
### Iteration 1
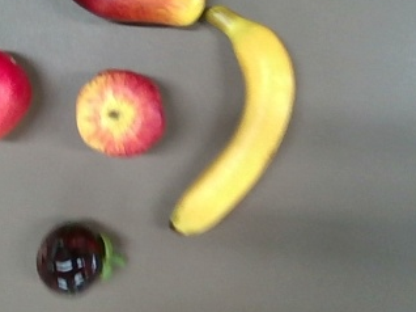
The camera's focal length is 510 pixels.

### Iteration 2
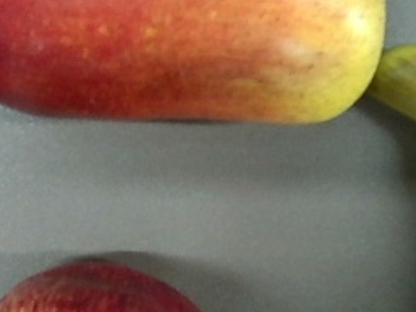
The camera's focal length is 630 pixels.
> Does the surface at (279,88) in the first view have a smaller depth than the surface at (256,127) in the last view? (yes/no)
No

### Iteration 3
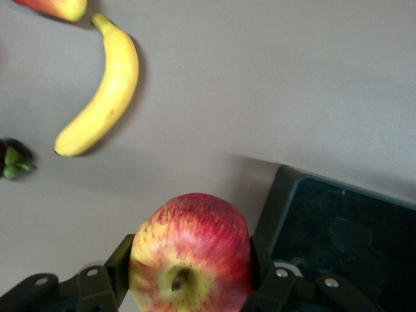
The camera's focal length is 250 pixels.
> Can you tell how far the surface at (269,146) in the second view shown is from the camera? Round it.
18 cm
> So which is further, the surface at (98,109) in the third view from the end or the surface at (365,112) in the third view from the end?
The surface at (365,112) in the third view from the end

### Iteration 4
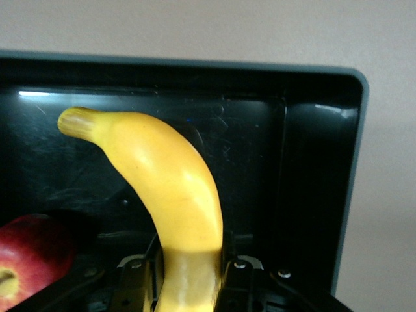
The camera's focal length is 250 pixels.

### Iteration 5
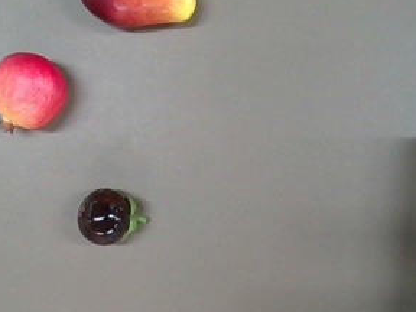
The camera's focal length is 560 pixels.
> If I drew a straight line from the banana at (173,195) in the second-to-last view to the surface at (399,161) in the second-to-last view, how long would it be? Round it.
25 cm
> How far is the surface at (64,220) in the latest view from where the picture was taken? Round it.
64 cm
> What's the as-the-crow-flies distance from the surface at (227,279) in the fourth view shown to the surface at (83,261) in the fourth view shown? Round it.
21 cm
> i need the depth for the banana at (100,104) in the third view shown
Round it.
31 cm
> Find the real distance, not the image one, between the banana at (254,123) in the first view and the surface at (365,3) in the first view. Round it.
14 cm
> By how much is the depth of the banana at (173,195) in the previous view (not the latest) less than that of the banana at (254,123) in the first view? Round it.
29 cm
